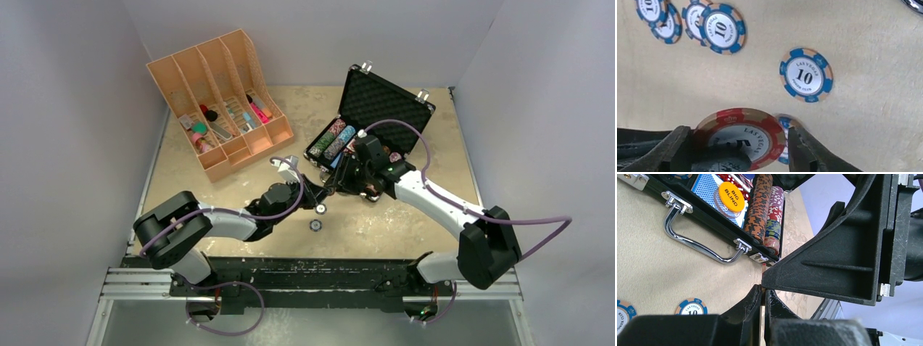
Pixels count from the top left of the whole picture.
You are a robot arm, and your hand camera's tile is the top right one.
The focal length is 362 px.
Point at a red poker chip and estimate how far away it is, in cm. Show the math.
Pixel: (742, 133)
Edges: (707, 118), (781, 152)
Apparent size = √((781 - 707)² + (152 - 118)²) = 81 px
Physical size ≈ 3.6 cm
Depth = focal length × physical size / apparent size = 362 × 3.6 / 81 = 16.1 cm
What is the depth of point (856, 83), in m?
0.233
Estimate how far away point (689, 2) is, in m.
0.287
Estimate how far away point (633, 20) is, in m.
0.339
